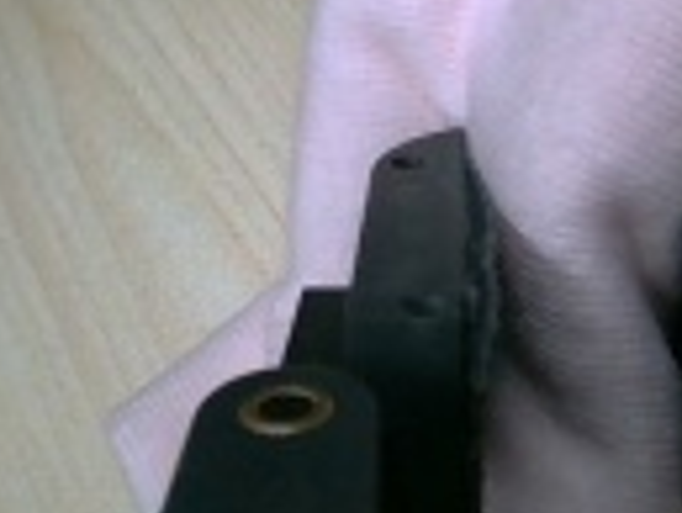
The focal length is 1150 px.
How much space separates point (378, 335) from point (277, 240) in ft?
0.222

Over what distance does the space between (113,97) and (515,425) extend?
0.087 m

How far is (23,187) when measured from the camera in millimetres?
158

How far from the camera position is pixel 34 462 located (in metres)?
0.146

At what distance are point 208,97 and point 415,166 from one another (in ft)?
0.205

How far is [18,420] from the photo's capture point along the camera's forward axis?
0.148 meters

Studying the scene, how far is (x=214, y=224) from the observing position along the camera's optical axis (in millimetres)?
142

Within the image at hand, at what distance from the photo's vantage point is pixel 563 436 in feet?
0.279

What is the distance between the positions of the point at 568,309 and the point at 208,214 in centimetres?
6.8

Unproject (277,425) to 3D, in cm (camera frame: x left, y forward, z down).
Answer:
(0.3, 6.7, 1.0)

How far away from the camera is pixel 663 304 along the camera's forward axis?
8.4 centimetres

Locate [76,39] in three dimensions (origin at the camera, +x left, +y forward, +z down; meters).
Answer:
(0.036, 0.161, -0.030)

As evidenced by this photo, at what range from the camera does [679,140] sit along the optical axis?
8.0cm

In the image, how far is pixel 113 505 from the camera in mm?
138

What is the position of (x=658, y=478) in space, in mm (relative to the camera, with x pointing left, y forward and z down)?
(-23, 84, 16)

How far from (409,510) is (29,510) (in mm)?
84

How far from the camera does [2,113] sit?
164 millimetres
